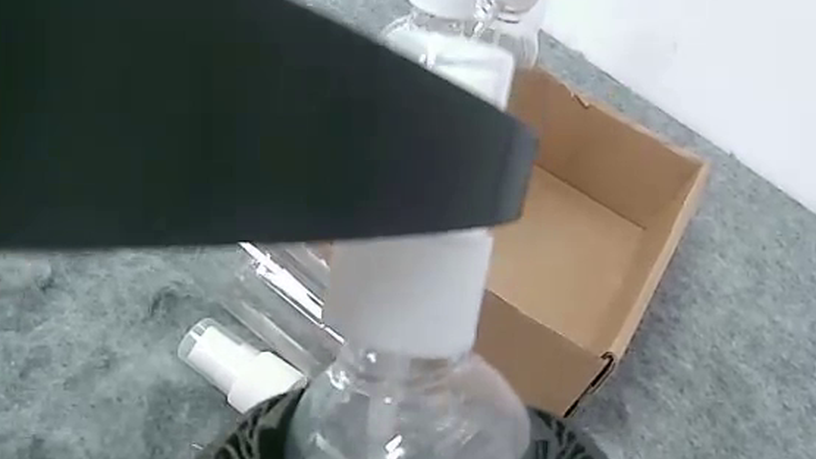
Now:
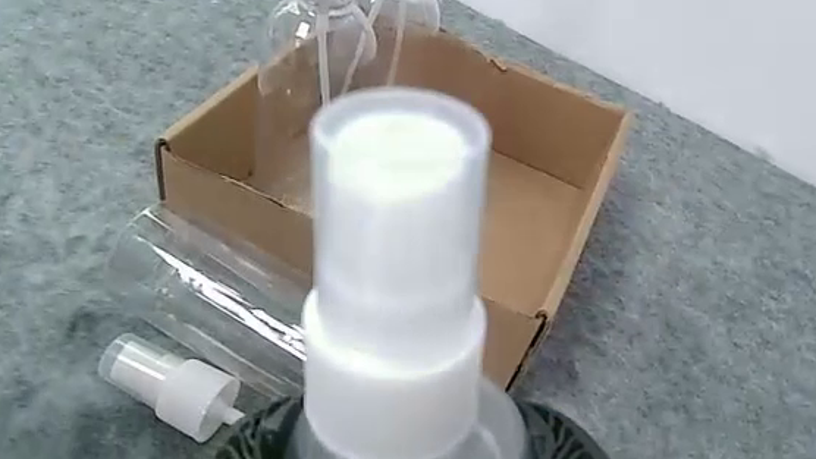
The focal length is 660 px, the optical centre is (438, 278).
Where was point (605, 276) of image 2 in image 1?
[661, 321]
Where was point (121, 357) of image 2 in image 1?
[200, 341]
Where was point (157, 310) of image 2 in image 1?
[235, 298]
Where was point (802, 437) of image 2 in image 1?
out of view
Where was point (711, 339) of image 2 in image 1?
[761, 398]
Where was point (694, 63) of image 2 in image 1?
[772, 120]
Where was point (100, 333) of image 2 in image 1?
[179, 314]
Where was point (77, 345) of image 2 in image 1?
[157, 322]
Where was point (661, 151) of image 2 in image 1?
[727, 202]
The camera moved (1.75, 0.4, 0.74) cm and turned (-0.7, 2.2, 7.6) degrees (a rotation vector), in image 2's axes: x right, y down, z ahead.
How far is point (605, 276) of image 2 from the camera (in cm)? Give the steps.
In image 1: (661, 321)
Lens distortion: small
Corrected for the turn = (661, 321) rotated by (0.7, -2.2, -7.6) degrees = (636, 285)
Disparity in x = 636 - 605 = 31 px
Pixels from centre = 636 - 438 = 198 px
Depth = (focal length × move right - pixels from centre × move ahead) / disparity = (660 × 1.75 - 198 × 0.74) / 31 = (1155 - 146.52) / 31 = 1008.48 / 31 = 32.5 cm
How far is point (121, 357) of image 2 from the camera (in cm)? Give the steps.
In image 1: (200, 341)
Lens distortion: small
Corrected for the turn = (200, 341) rotated by (0.7, -2.2, -7.6) degrees = (181, 367)
Disparity in x = 181 - 121 = 60 px
Pixels from centre = 181 - 438 = -257 px
Depth = (focal length × move right - pixels from centre × move ahead) / disparity = (660 × 1.75 - (-257) × 0.74) / 60 = (1155 - (-190.18)) / 60 = 1345.18 / 60 = 22.4 cm
